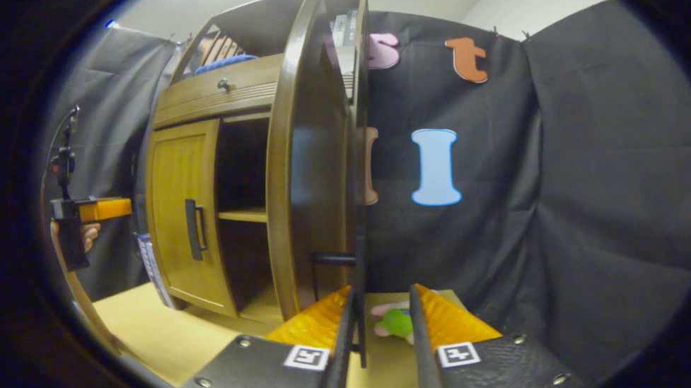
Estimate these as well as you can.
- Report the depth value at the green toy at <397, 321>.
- 475 mm
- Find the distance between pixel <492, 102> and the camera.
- 704 mm
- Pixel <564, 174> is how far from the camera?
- 552 mm
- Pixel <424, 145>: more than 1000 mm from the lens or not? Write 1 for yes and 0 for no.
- 0
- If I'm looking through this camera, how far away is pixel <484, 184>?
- 723 mm
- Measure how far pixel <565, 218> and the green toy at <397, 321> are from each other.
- 723 mm
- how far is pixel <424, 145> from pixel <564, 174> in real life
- 571 mm
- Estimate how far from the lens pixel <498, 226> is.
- 742 mm
